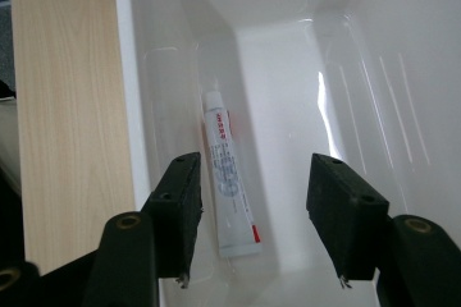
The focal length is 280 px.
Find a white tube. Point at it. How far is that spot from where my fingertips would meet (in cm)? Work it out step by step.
Where the fingertips would meet: pixel (249, 169), depth ≈ 11.2 cm
White tube: pixel (236, 227), depth ≈ 22.0 cm
Ahead = object depth - fingertip depth = 22.0 - 11.2 = 10.8 cm
Right of the fingertips ≈ -0.2 cm
Down from the fingertips ≈ 5.2 cm
Straight-line distance = √(ahead² + right² + down²) = √(10.8² + (-0.2)² + 5.2²) = 12.0 cm
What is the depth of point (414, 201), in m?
0.220
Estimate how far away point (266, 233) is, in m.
0.230
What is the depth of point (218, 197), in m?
0.223
